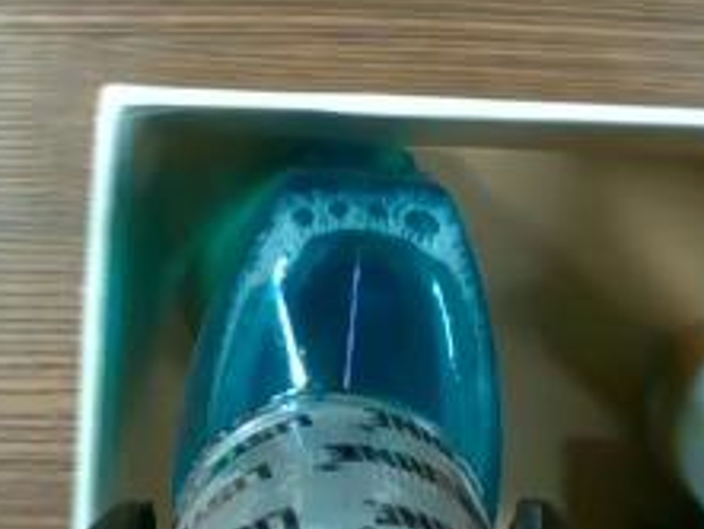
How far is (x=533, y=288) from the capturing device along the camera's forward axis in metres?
0.258

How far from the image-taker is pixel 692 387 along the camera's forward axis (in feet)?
0.775

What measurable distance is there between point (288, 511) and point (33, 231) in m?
0.181

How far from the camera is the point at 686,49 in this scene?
26.0 cm

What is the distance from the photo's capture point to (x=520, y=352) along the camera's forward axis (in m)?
0.259

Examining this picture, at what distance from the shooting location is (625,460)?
0.264 meters

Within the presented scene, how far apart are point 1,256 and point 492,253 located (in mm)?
119

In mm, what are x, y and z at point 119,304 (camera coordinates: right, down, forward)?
(-35, 6, 154)

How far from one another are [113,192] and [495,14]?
0.451 feet

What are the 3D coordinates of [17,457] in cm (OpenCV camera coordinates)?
(-8.0, 4.6, 25.1)

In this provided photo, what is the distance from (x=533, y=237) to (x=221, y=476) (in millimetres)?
175

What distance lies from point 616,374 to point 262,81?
0.374 feet

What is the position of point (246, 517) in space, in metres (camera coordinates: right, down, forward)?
(-0.008, 0.020, 0.084)

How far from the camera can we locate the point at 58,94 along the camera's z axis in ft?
0.805

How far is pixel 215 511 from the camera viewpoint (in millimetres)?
88

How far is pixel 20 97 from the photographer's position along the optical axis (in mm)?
244

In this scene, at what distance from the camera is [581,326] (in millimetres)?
260

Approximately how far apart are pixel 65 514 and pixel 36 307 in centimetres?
5.0
